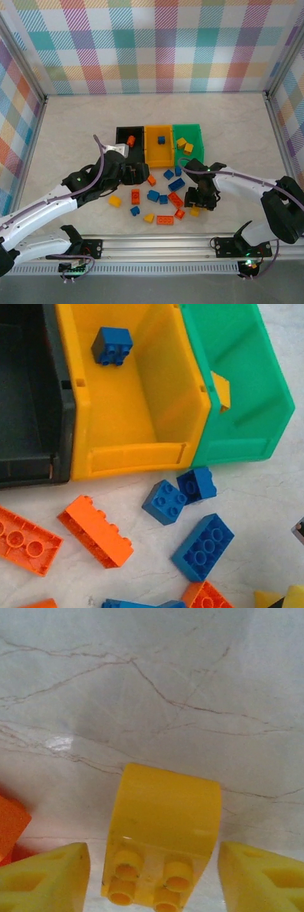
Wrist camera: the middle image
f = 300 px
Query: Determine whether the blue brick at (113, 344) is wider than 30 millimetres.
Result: yes
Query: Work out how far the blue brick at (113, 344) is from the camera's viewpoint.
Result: 11.5 inches
